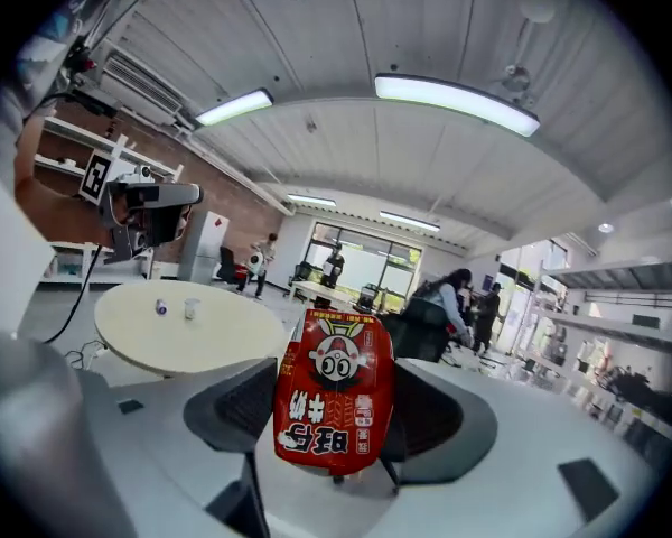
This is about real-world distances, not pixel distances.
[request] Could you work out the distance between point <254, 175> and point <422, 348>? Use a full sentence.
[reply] Point <254, 175> and point <422, 348> are 4.85 meters apart.
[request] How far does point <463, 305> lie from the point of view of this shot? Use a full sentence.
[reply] From the viewpoint of this photo, point <463, 305> is 4.15 meters away.
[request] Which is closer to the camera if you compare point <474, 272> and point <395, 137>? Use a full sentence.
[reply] In the depth comparison of point <474, 272> and point <395, 137>, the closer one is point <395, 137>.
